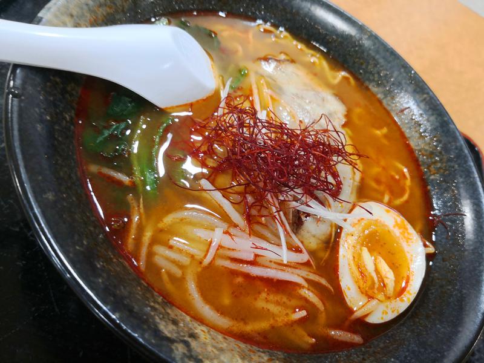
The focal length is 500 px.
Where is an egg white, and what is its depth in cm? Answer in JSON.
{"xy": [408, 248], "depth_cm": 22.3}
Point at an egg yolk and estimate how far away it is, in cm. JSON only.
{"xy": [380, 261], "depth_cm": 21.8}
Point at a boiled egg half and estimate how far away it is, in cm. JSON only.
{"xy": [379, 263], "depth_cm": 21.8}
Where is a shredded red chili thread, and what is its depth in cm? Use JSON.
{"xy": [270, 154], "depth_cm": 22.4}
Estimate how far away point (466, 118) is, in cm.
30.8
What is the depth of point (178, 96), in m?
0.23
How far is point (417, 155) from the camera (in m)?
0.25
